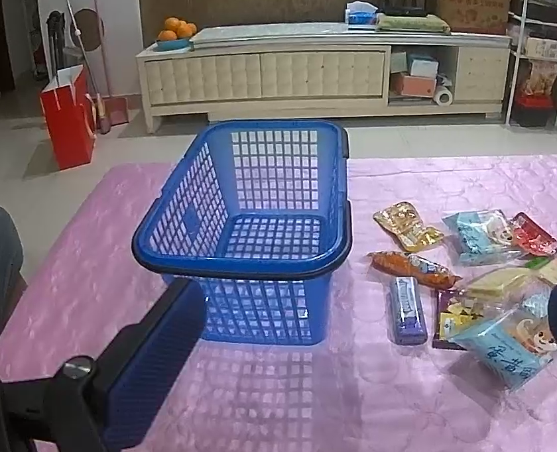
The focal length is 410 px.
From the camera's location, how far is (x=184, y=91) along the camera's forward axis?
176.7cm

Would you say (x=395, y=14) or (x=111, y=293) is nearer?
(x=111, y=293)

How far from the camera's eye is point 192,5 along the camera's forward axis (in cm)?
186.0

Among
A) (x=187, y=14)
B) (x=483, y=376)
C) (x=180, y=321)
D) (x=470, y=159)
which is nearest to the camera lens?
(x=180, y=321)

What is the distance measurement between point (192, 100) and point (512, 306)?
1.70 m

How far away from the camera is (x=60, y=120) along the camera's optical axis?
153.6 cm

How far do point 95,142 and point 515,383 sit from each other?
2.01m

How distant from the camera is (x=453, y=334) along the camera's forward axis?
0.36 metres

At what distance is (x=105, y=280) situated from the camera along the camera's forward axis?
0.48 metres

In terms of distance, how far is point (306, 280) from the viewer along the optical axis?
30.9 cm

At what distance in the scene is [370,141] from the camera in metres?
1.66

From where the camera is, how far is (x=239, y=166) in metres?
0.54

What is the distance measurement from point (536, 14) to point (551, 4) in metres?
0.11

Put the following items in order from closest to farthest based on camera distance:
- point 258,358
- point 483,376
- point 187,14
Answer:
point 483,376 < point 258,358 < point 187,14

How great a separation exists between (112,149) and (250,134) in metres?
1.50

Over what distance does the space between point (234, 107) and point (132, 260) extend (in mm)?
1411

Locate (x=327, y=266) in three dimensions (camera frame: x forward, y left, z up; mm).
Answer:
(295, -35, -30)

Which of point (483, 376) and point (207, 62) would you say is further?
point (207, 62)

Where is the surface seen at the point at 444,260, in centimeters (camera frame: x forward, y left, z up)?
(45.9, -19.6, -4.6)

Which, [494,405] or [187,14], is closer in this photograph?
[494,405]

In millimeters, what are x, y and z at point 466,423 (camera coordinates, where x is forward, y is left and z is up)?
(293, -147, -177)

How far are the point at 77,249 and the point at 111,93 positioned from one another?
6.222ft

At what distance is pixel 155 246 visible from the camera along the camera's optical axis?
0.36 m
